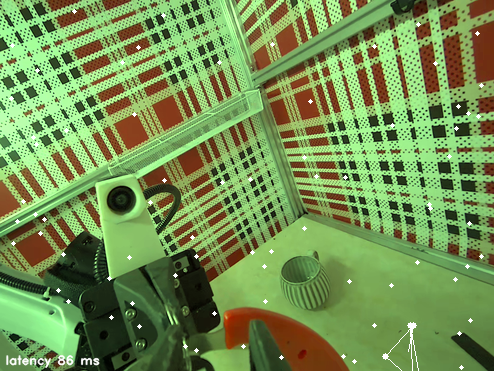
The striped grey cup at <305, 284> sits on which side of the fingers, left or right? right
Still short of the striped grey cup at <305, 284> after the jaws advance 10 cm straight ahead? Yes.
